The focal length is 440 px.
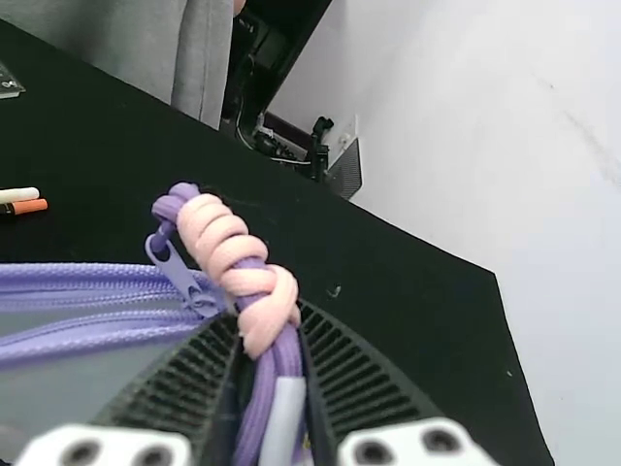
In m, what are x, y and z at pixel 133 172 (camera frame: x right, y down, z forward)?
(-0.175, -0.057, 0.452)

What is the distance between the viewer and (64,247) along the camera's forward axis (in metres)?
0.367

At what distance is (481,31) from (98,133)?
103.1 centimetres

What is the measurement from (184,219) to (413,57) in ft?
4.797

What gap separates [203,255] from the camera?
123 mm

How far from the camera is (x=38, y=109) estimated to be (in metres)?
0.442

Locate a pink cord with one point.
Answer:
(237, 257)

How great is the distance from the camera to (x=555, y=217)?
0.738 m

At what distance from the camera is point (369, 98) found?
5.365 ft

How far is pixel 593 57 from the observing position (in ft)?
2.569

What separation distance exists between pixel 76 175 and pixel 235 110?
1.521 meters

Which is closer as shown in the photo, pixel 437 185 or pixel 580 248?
pixel 580 248

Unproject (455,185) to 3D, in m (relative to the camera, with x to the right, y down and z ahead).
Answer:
(0.345, -0.097, 1.002)

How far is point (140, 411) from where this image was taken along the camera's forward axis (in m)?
0.085

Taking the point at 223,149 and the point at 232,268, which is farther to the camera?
the point at 223,149

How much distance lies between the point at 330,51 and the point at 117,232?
157.4 cm

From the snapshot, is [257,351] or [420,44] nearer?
[257,351]

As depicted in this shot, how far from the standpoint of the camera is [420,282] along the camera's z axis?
0.584 metres
